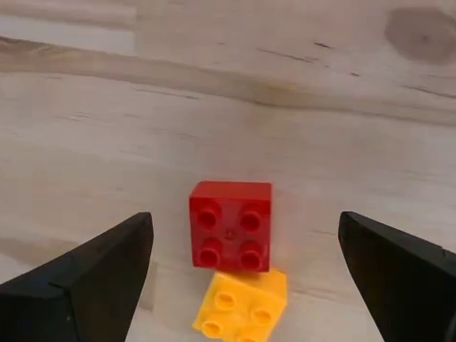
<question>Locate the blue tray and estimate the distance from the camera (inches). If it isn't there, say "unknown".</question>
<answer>unknown</answer>
<question>Point to a yellow block. If it isn't there, say "unknown".</question>
<answer>(240, 302)</answer>
<question>Would the tool's pointing direction hit within 0.9 inches of the red block at (231, 226)? True or false? If it isn't there, say "unknown".</question>
<answer>true</answer>
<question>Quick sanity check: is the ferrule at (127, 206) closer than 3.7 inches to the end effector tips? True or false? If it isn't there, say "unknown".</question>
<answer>unknown</answer>
